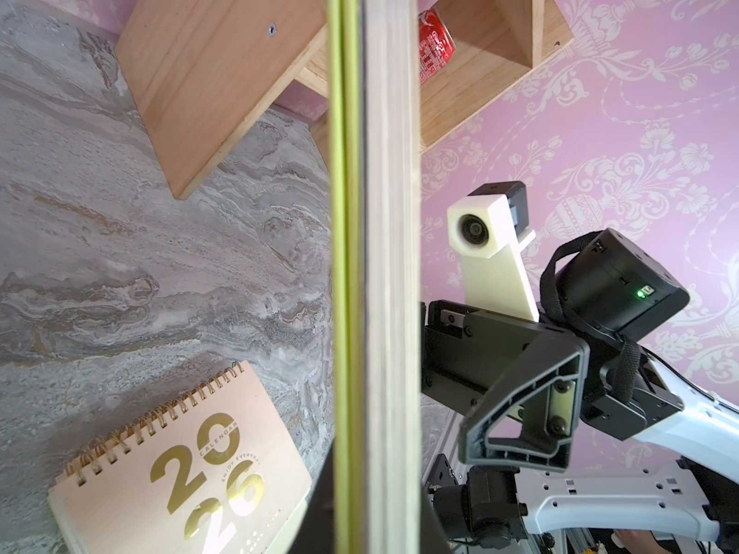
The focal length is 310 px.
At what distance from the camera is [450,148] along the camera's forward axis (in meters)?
0.721

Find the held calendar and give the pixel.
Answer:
[376, 239]

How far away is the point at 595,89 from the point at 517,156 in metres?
0.165

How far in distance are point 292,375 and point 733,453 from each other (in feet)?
1.390

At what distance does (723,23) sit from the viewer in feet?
1.638

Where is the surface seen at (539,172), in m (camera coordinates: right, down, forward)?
(0.356, -0.206, 0.648)

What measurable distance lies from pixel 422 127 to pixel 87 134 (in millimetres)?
504

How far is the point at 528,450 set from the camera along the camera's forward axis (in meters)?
0.154

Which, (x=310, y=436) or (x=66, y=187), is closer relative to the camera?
(x=66, y=187)

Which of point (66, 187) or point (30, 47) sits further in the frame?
point (30, 47)

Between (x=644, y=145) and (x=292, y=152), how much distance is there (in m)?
0.662

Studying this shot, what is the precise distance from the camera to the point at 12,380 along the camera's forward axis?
21.3cm

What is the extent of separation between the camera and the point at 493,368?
8.19 inches

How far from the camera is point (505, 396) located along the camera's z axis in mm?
144

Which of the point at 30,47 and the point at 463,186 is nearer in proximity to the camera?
the point at 30,47

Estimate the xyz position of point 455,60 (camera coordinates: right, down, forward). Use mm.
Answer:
(155, -366, 554)

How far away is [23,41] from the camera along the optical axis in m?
0.304

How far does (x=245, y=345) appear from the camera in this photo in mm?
366
